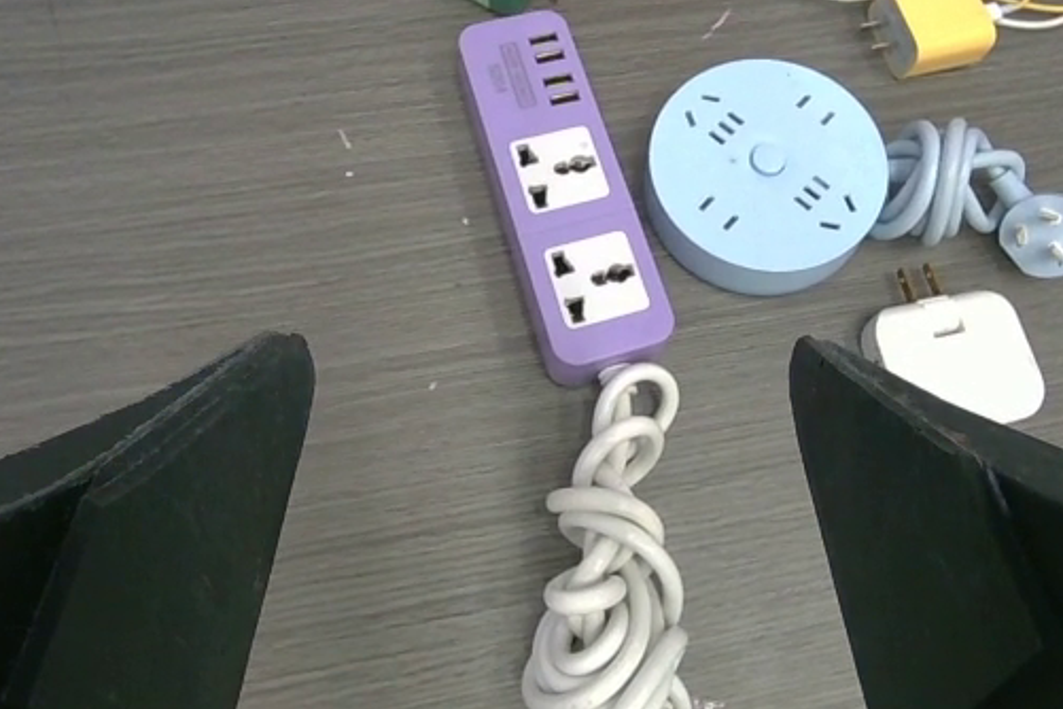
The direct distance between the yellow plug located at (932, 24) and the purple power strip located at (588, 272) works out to 20.6 centimeters.
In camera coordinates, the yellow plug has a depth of 38.4 centimeters.
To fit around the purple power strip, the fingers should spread 5.1 centimeters.
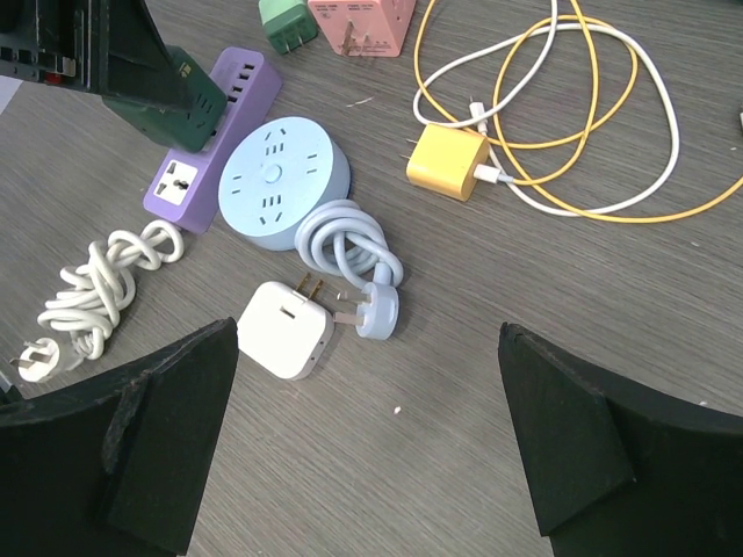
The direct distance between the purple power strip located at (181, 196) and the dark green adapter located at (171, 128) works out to 5.6 centimeters.
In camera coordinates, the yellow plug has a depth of 29.8 centimeters.
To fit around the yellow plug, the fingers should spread 5.6 centimeters.
